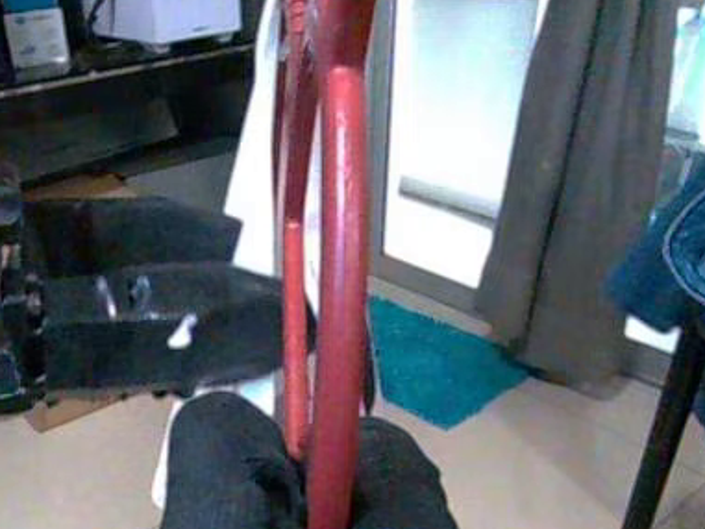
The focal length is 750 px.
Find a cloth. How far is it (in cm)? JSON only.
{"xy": [580, 195], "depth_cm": 121.0}
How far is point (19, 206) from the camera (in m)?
0.17
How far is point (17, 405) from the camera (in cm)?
18.3
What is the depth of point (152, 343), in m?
0.17
